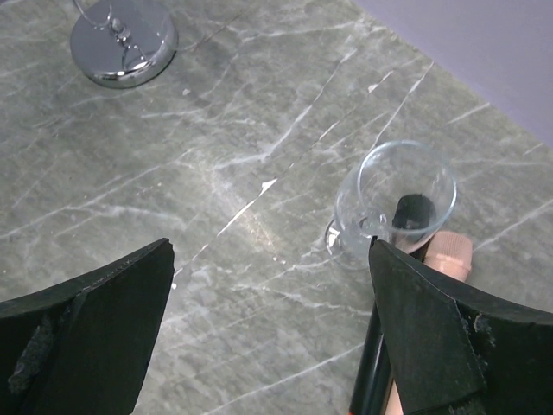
Comparing how far the surface at (530,208) and the surface at (427,284) are from the camera, the nearer is the surface at (427,284).
The camera is separated from the surface at (206,345) by 37.6 cm.
In this image, the depth of the surface at (238,96) is roughly 45.9 cm.
The surface at (289,288) is at a depth of 39.0 cm.
The distance between the lens and the surface at (482,19) is 38.4 cm.
The distance from the camera to the surface at (221,396) is 36.1 cm.
